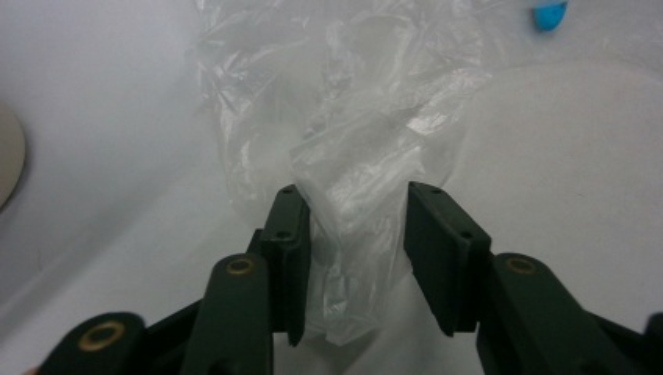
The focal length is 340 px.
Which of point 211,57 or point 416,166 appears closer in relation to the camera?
point 416,166

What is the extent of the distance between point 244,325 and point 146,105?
0.107 m

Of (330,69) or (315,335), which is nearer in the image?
(315,335)

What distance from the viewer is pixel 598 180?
11.7 cm

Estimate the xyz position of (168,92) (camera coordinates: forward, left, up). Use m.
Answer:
(0.128, 0.062, 0.036)

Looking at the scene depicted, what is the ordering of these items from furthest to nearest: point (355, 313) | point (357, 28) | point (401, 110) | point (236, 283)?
1. point (357, 28)
2. point (401, 110)
3. point (355, 313)
4. point (236, 283)

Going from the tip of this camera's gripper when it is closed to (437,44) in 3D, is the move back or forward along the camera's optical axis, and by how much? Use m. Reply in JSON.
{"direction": "forward", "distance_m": 0.021}

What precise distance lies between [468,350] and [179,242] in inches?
3.81

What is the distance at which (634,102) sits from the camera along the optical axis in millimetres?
127

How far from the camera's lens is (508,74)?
13.1cm

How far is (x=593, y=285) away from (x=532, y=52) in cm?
8.9

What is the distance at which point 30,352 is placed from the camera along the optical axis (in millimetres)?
101

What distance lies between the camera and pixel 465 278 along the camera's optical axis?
6.9cm

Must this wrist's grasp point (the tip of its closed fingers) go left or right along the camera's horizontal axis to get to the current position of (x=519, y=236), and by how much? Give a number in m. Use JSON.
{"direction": "right", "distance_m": 0.053}

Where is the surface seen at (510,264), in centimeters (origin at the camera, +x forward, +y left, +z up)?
(6.6, -3.5, -1.5)

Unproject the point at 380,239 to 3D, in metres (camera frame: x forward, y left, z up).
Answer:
(0.095, -0.014, -0.015)

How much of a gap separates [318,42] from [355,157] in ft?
0.197

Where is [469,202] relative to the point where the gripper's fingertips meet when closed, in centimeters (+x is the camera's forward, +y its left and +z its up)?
(0.2, -3.8, 0.3)

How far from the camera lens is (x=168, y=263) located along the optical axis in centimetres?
10.9

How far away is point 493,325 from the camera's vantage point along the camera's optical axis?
6.3cm

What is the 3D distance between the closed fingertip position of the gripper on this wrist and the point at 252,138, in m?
0.047

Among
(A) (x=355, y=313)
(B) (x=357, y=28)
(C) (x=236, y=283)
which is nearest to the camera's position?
(C) (x=236, y=283)

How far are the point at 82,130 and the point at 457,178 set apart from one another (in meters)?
0.137

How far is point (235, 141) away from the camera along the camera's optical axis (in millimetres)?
122

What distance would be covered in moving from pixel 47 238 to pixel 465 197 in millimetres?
141

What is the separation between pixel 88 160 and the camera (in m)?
0.120

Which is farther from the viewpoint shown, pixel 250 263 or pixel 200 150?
pixel 200 150
